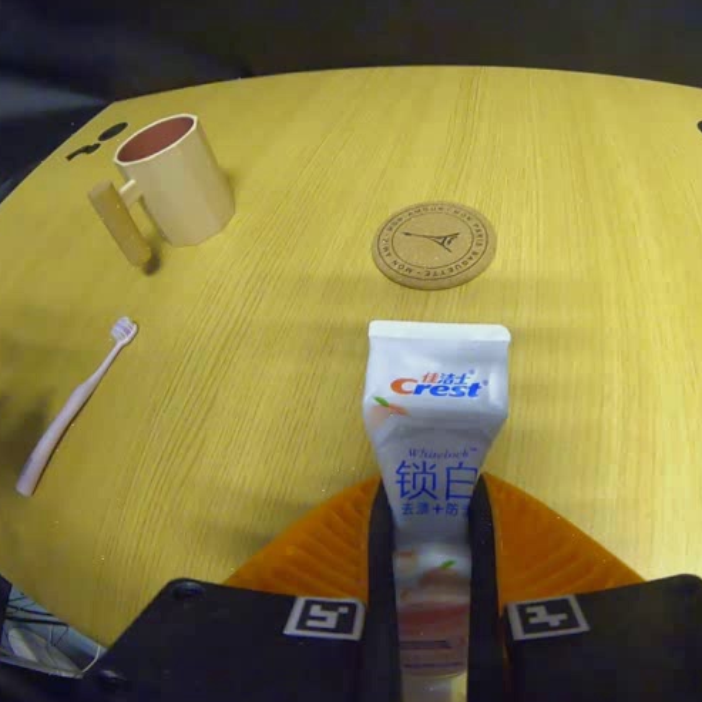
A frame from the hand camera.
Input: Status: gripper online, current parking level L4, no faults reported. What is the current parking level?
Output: Level L4
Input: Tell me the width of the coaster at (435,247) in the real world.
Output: 9.2 centimeters.
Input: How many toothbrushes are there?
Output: One toothbrush
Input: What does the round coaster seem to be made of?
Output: It seems to be made of cork.
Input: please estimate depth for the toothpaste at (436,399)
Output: 11.8 centimeters.
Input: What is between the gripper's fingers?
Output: A Crest toothpaste tube
